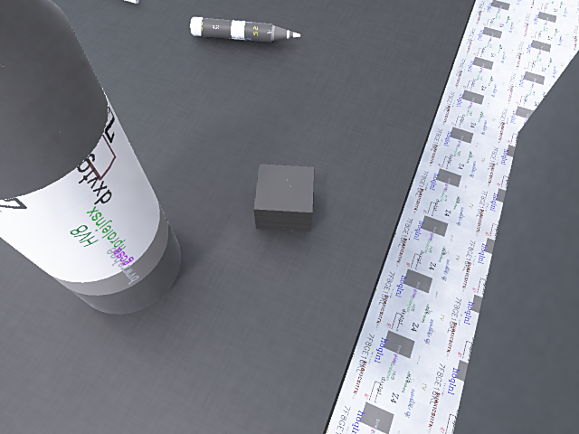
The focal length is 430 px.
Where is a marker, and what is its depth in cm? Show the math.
Position in the image: (239, 30)
Endpoints: (191, 26), (299, 35)
Size in pixels = √((299 − 191)² + (35 − 26)²) = 108 px
Physical size ≈ 10.5 cm
Depth = focal length × physical size ÷ size in pixels = 430 × 10.5 ÷ 108 = 41.8 cm
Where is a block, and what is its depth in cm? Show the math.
Position in the image: (284, 197)
Endpoints: (282, 230), (285, 166)
Size in pixels = √((285 − 282)² + (230 − 166)²) = 64 px
Physical size ≈ 4.7 cm
Depth = focal length × physical size ÷ size in pixels = 430 × 4.7 ÷ 64 = 31.6 cm
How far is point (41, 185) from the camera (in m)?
0.164
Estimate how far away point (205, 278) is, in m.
0.307
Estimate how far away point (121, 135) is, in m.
0.200
